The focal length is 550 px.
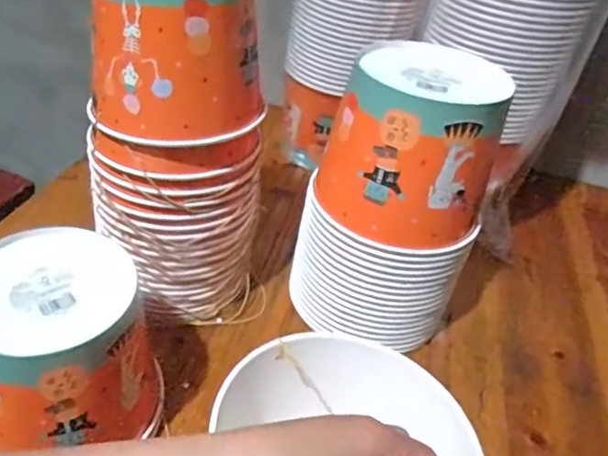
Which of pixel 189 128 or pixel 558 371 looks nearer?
pixel 189 128

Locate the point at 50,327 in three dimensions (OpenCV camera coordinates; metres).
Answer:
(-0.175, 0.069, 0.363)

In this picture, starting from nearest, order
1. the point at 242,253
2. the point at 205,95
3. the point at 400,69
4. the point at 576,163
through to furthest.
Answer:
the point at 205,95
the point at 400,69
the point at 242,253
the point at 576,163

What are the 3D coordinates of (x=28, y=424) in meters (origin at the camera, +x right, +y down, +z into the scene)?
(-0.188, 0.134, 0.360)

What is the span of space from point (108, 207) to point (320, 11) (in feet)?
1.275

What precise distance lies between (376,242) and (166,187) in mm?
191

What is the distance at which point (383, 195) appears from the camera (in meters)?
0.472

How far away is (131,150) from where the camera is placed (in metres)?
0.445

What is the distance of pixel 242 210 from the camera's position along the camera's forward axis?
0.526m

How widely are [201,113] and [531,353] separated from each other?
0.421m

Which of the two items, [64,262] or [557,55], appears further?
[557,55]

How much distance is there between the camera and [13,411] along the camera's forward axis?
1.168 feet

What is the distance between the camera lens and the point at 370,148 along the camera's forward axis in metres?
0.462

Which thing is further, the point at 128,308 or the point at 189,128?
the point at 189,128

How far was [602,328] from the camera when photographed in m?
0.663

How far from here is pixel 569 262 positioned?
747 millimetres

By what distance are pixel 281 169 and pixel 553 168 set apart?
0.433 meters

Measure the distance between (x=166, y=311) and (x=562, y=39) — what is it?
51.1 centimetres

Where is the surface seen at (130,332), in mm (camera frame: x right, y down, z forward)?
(-125, 74, 385)

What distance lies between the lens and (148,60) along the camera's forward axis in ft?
1.336

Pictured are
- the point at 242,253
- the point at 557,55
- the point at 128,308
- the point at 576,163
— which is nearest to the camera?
the point at 128,308

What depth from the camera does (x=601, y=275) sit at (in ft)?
2.412

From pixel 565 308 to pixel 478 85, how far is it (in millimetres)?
325
